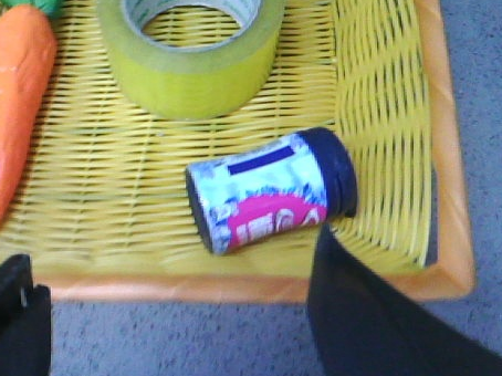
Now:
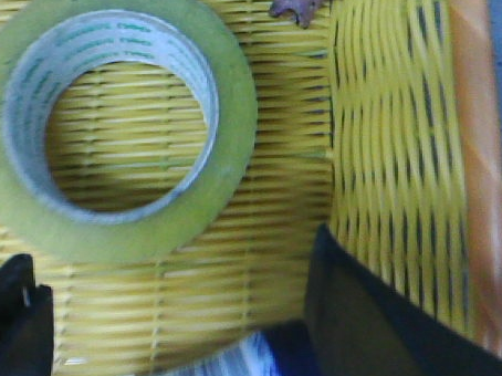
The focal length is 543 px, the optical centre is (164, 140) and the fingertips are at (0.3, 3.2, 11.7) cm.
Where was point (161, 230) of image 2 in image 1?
[223, 55]
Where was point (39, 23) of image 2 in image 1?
out of view
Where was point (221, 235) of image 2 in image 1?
[258, 106]
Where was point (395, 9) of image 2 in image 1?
out of view
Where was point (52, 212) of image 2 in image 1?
[152, 46]
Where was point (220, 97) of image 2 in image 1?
out of view
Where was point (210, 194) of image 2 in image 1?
[255, 37]
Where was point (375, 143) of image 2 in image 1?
[364, 37]
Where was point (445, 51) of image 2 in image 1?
out of view
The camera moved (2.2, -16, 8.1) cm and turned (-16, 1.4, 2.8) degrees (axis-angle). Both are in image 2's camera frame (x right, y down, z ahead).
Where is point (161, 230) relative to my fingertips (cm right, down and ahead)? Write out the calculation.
Match in image 1: (223, 55)
Lens distortion: small
With the camera's turn undone = (223, 55) rotated by (16, -1.4, -2.8) degrees = (206, -114)
Parallax in y = -114 − 230 = -344 px
Pixels from centre = -114 − 140 = -254 px
Depth = (focal length × move down − pixels from centre × move ahead) / parallax = (543 × (-16) − (-254) × 8.1) / (-344) = (-8688 − (-2057.4)) / (-344) = -6630.6 / (-344) = 19.3 cm
Right of the camera = (x − centre x) × depth / focal length = (161 − 164) × 19.3 / 543 = -0.1 cm
Down from the camera = (y − centre y) × depth / focal length = (230 − 140) × 19.3 / 543 = 3.2 cm
Offset = (right, down, depth) − fingertips = (-0.1, 3.2, 19.3) − (0.3, 3.2, 11.7) = (-0.4, 0.0, 7.6) cm
Between the fingers? no
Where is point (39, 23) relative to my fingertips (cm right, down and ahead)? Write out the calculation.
Match in image 1: out of view, so can't triangulate
Depth by eye ≈ 21.5 cm
Right of the camera = (x − centre x) × depth / focal length = (39 − 164) × 21.5 / 543 = -4.9 cm
Down from the camera = (y − centre y) × depth / focal length = (23 − 140) × 21.5 / 543 = -4.6 cm
Offset = (right, down, depth) − fingertips = (-4.9, -4.6, 21.5) − (0.3, 3.2, 11.7) = (-5.2, -7.8, 9.8) cm
Between the fingers? no
